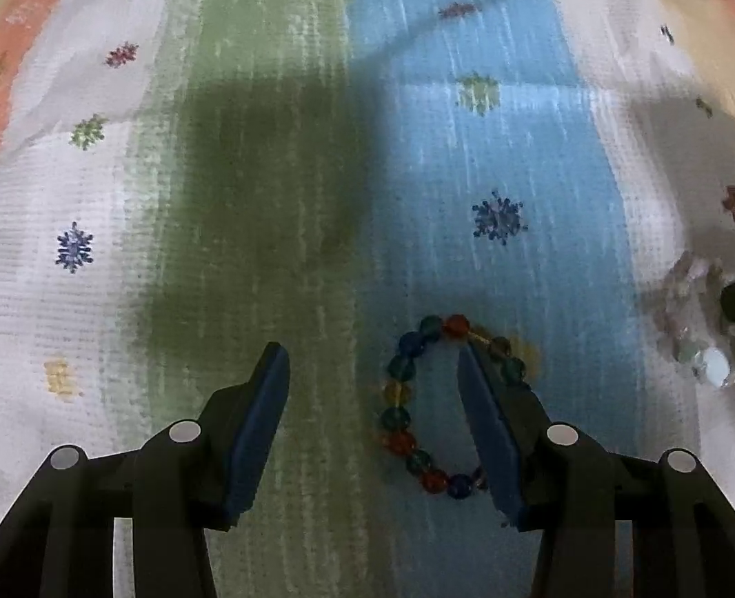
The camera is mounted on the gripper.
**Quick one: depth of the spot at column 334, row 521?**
13.9 centimeters

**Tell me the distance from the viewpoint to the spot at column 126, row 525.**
13.5 centimeters

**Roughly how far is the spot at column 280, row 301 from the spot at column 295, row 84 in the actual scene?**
9.9 centimeters

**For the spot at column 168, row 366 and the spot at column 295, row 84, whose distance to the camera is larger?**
the spot at column 295, row 84

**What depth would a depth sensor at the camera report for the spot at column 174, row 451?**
7.3 centimeters

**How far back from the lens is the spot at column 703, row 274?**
15.4 centimeters

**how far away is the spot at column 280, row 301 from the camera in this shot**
15.6 centimeters

